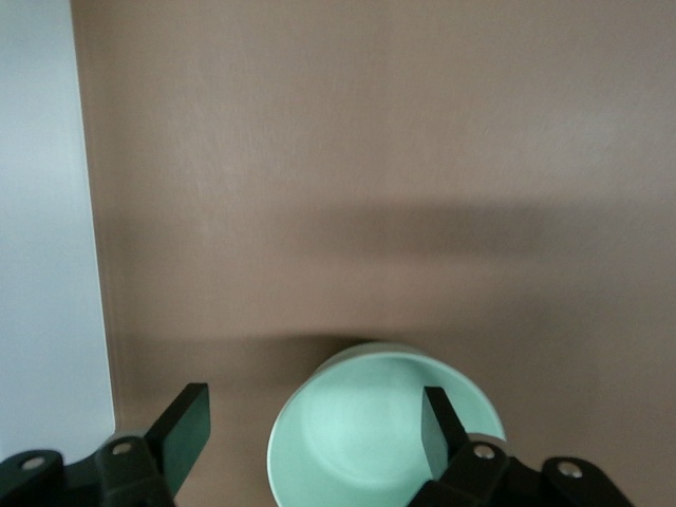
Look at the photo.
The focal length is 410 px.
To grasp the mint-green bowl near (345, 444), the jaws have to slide right.
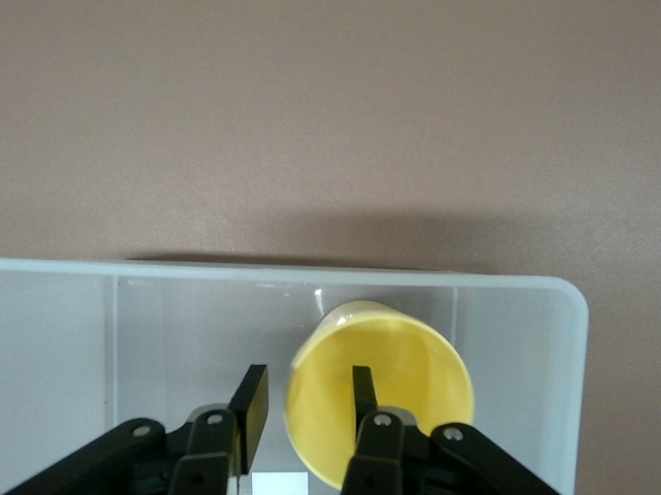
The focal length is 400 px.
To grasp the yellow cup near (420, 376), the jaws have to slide right.
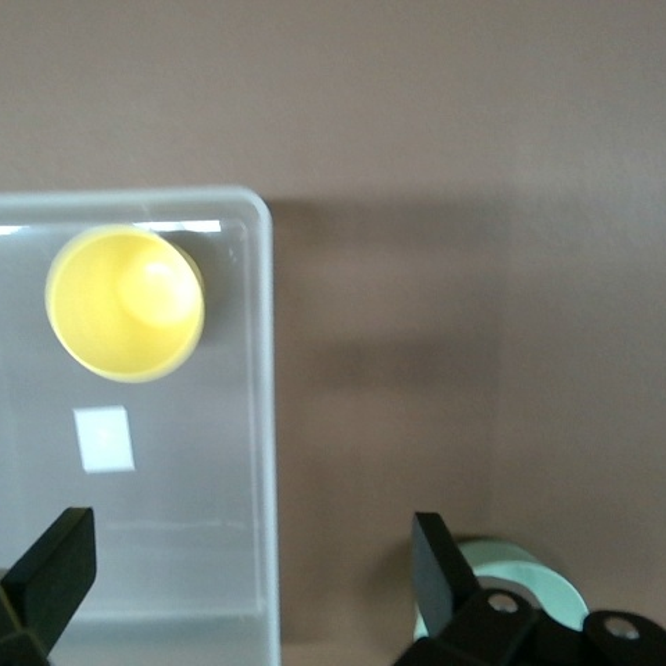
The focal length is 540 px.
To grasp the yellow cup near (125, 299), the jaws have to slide left.
